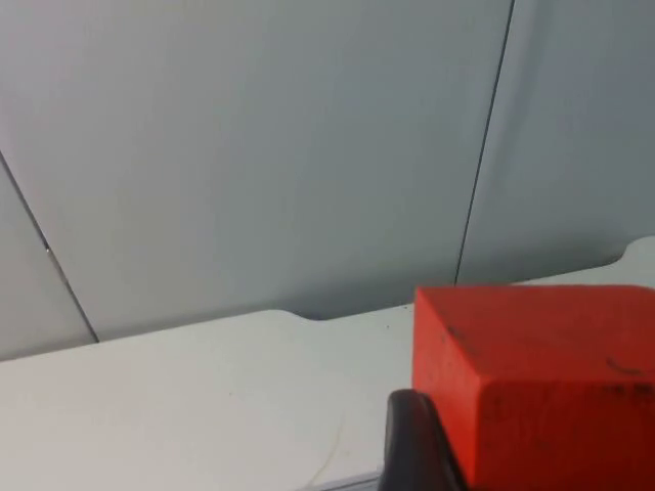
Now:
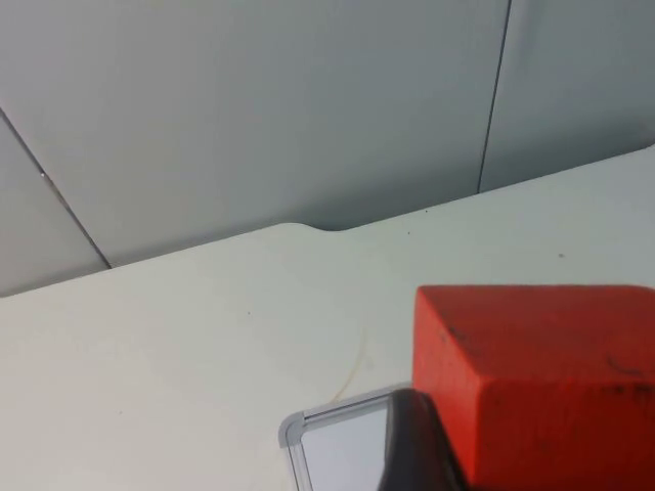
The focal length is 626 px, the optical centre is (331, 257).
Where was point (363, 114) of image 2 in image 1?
[354, 213]
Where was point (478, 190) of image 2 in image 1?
hidden
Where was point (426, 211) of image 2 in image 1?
[406, 306]
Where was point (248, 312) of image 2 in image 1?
[230, 393]
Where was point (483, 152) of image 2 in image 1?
[461, 256]
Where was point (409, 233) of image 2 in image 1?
[390, 326]
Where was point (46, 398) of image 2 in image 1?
[23, 468]
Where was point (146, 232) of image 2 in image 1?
[138, 309]
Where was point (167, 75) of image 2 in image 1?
[179, 167]
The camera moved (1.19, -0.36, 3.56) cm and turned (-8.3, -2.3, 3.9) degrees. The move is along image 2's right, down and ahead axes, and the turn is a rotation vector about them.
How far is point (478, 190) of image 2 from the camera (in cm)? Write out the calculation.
Match in image 1: hidden, so can't triangulate
Depth: about 71.8 cm
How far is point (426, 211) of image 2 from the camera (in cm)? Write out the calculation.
Match in image 1: (406, 306)
Lens distortion: small
Without the rotation = (406, 306) rotated by (8.3, 2.3, -3.9) degrees = (432, 209)
Parallax in x = 432 - 426 = 6 px, too small to triangulate
Depth: about 65.7 cm
